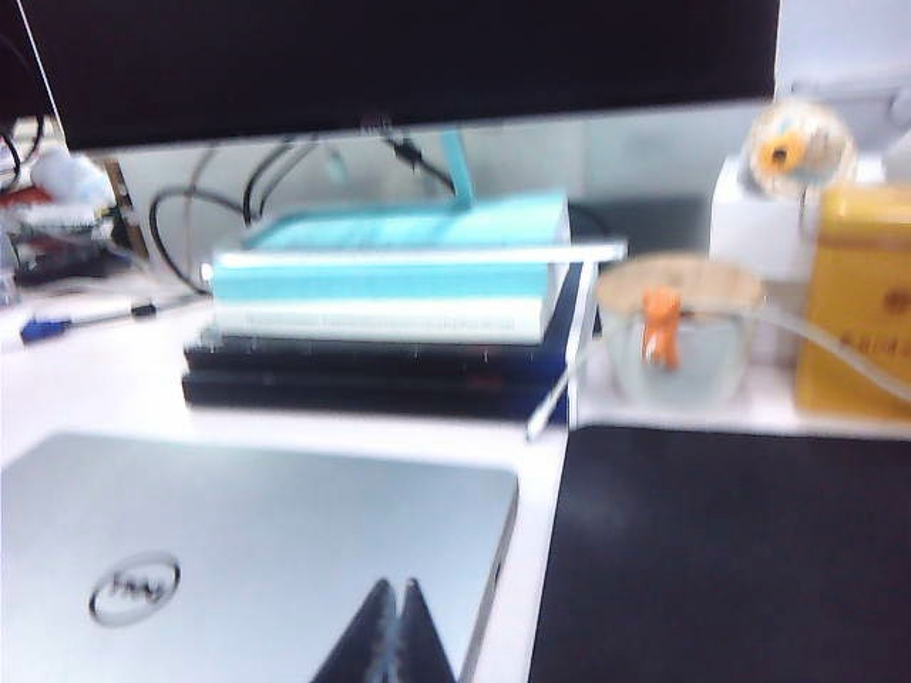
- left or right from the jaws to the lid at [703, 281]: Right
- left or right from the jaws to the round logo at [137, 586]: Left
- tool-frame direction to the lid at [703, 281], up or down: Down
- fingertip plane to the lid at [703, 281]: 31.6 centimetres
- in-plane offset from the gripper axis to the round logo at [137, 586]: 14.8 centimetres left / 17.8 centimetres down
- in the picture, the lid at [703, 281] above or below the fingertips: Above
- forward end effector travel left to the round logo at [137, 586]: 13.5 centimetres
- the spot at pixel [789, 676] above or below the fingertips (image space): Below
